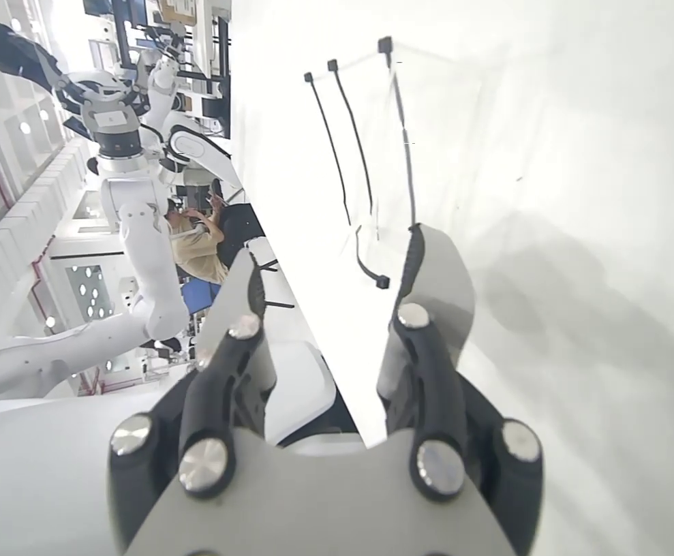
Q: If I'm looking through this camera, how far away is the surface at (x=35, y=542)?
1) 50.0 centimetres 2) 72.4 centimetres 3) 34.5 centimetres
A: 3) 34.5 centimetres
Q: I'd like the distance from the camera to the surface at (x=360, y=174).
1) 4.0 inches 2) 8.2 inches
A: 2) 8.2 inches
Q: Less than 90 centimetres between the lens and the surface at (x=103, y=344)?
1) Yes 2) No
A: 1) Yes
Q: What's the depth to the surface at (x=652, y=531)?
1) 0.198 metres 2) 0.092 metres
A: 2) 0.092 metres
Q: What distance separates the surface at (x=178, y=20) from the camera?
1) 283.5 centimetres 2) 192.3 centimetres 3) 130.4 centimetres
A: 3) 130.4 centimetres
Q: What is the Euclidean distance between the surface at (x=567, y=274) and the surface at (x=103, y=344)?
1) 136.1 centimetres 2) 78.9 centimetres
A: 2) 78.9 centimetres
